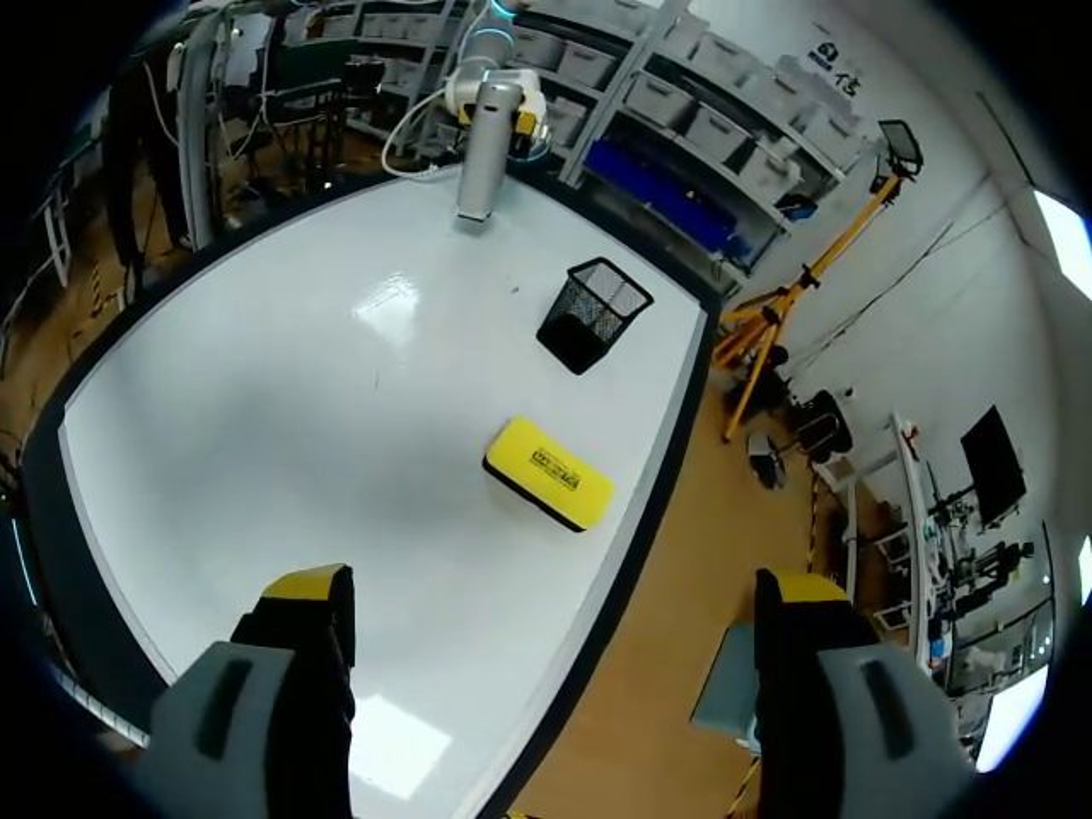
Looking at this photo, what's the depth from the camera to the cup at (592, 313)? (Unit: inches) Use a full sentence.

Looking through the camera, the cup at (592, 313) is about 13.5 in away.

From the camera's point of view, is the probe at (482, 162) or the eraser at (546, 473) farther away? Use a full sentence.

Given the eraser at (546, 473) and the probe at (482, 162), the farther one from the lens is the probe.

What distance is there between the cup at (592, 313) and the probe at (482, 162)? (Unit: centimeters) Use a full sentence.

The 3D distance between the cup at (592, 313) and the probe at (482, 162) comes to 22.9 cm.

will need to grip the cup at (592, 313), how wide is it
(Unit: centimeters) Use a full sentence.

To grasp the cup at (592, 313), the gripper must open about 7.7 cm.

